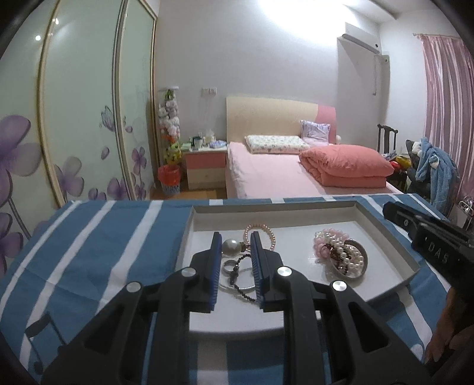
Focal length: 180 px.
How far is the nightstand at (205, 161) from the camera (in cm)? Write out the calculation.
Actual span ≈ 45.2 cm
Edges: (204, 147), (207, 188)
Apparent span = √((207 − 204)² + (188 − 147)²) = 41 px
Depth = focal length × actual span ÷ apparent span = 180 × 45.2 ÷ 41 = 198.4 cm
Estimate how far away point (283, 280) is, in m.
0.071
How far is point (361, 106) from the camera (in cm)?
205.3
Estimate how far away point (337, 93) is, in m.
1.957
